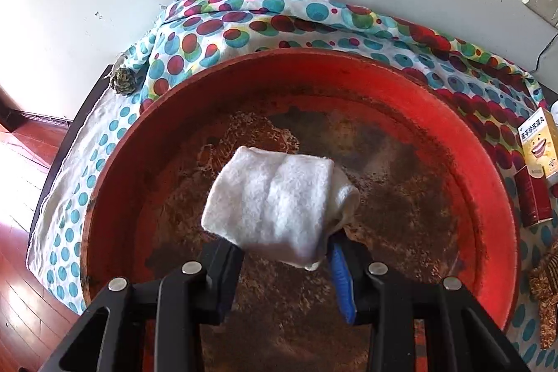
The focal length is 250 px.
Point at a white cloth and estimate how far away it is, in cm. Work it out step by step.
Position in the image: (278, 201)
Endpoints: (263, 255), (299, 154)
Size in the image = √((299 − 263)² + (255 − 154)²) = 107 px
Real size ≈ 4.5 cm
Distance from the camera = focal length × real size / size in the image = 250 × 4.5 / 107 = 10.5 cm
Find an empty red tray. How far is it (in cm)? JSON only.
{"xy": [473, 169], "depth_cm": 17.8}
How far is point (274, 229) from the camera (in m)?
0.096
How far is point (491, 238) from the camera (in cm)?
15.3
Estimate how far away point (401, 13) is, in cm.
29.8
